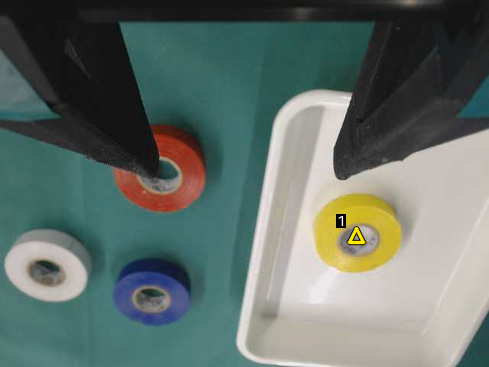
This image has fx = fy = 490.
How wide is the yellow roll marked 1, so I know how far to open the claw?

2.9 inches

